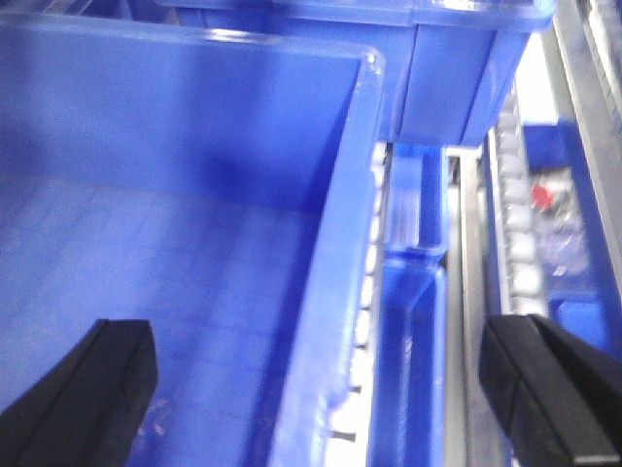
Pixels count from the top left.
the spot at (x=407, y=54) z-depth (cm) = 47
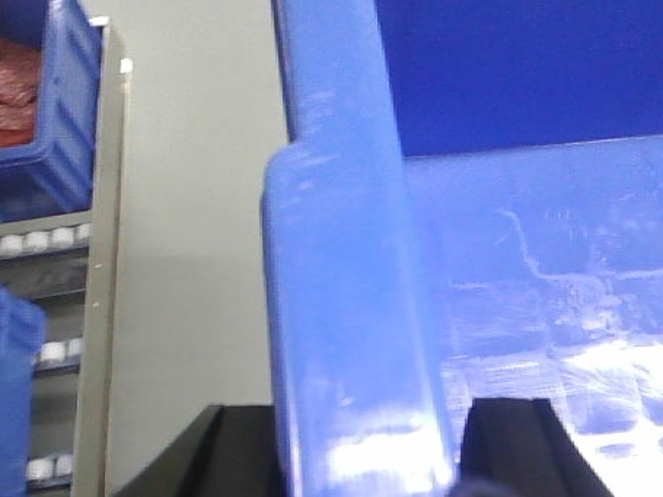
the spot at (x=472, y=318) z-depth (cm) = 32
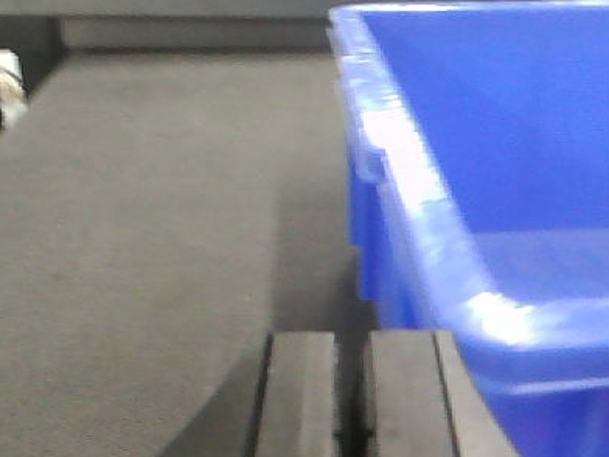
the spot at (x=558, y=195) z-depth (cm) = 54
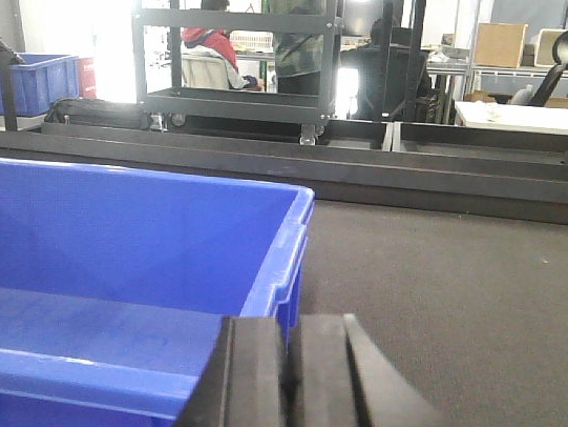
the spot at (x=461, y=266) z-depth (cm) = 77
